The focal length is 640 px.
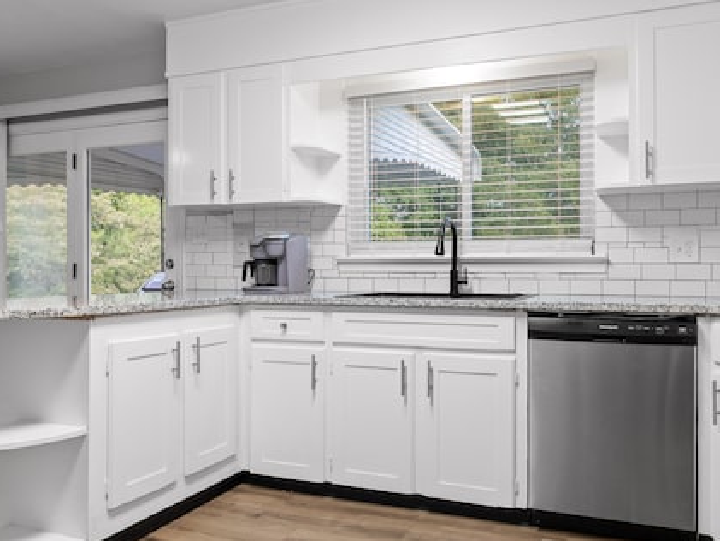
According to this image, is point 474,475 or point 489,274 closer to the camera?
point 474,475

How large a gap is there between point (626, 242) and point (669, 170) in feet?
1.57

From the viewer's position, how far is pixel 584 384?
2.46m

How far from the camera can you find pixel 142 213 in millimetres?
4554

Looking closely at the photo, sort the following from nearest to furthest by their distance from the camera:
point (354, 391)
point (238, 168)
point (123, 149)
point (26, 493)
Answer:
1. point (26, 493)
2. point (354, 391)
3. point (238, 168)
4. point (123, 149)

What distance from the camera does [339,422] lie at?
2.97m

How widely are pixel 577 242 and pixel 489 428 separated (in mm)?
1117

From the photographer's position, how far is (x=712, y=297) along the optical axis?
9.35ft

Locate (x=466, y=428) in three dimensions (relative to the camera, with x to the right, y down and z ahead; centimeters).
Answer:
(46, 68, 271)

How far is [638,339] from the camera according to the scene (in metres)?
2.37

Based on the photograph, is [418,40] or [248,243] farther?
[248,243]

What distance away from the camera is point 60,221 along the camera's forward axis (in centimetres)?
488

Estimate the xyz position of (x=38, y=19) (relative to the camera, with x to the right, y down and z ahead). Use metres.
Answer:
(-1.87, -1.46, 3.97)

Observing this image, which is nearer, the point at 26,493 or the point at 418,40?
the point at 26,493

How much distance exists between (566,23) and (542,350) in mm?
1490

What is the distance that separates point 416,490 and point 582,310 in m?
1.08

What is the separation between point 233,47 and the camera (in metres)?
3.66

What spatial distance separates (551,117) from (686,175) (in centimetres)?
86

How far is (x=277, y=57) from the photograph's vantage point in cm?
353

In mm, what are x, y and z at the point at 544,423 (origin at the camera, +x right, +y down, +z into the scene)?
(752, 623, 2545)

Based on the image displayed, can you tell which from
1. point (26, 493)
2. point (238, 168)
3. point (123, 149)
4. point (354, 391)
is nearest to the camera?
point (26, 493)

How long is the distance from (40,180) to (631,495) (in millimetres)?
4518

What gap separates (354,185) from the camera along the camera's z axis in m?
3.74
